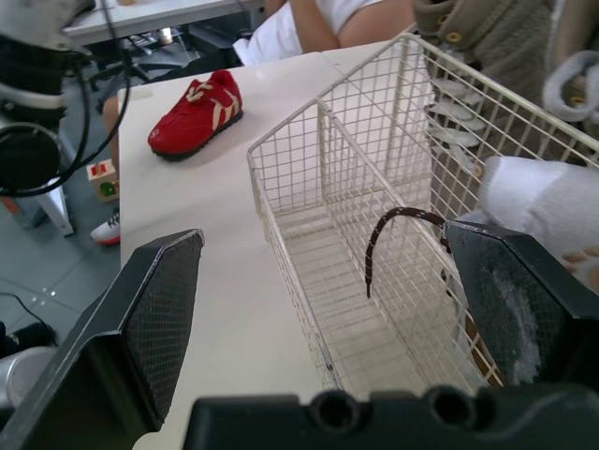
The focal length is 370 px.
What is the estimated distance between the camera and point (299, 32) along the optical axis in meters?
0.955

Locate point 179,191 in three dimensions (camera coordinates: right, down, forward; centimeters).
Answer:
(-15.8, -4.5, 46.4)

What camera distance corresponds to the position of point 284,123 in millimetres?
299

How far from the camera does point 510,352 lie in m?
0.072

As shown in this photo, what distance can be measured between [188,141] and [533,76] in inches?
15.46

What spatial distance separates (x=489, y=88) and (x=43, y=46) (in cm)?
33.1

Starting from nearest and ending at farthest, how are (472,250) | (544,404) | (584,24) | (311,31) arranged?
(544,404) → (472,250) → (584,24) → (311,31)

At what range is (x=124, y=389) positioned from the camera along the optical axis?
0.205ft

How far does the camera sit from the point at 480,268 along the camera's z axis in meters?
0.084

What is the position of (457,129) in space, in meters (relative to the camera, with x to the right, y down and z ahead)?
(0.106, -0.067, 0.252)

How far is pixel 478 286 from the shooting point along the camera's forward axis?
0.085m

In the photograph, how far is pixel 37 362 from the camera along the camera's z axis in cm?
40.3

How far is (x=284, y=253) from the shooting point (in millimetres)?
249

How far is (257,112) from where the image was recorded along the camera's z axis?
596mm

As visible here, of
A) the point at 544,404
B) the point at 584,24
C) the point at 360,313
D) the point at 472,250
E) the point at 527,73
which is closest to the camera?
the point at 544,404

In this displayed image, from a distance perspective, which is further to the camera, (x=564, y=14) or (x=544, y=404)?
(x=564, y=14)

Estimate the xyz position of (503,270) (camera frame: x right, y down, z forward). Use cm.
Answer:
(4.1, 0.9, 7.5)

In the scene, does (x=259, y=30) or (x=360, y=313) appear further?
(x=259, y=30)

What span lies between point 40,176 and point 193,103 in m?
0.233

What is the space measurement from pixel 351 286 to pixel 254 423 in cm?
30.9

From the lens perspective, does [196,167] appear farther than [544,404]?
Yes

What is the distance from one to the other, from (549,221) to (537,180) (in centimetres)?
1.8

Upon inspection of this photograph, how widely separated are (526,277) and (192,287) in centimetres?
7.3
